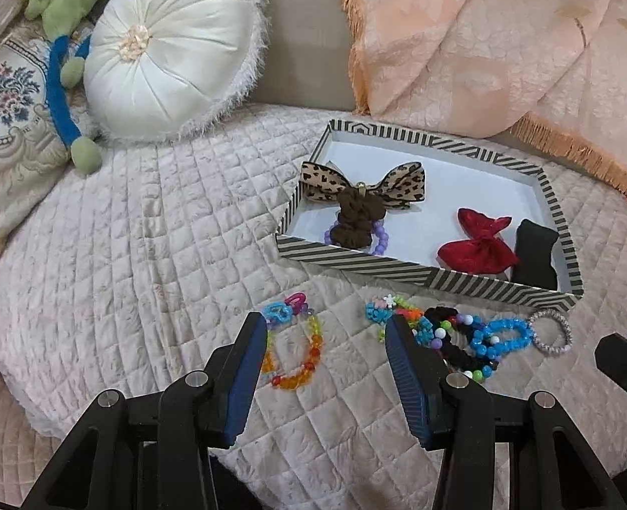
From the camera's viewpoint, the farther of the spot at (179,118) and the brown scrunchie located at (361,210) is the spot at (179,118).
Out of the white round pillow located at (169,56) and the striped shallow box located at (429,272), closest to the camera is the striped shallow box.
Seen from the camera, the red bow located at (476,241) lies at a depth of 0.295 meters.
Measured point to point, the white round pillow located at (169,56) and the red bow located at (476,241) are 0.507 meters apart.
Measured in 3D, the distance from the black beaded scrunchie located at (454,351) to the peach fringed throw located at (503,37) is 0.472 meters.
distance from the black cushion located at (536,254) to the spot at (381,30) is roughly 0.378 meters
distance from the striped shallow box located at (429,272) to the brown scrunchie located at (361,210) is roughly 0.096 meters
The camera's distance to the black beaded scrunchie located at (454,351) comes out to 0.232 meters.
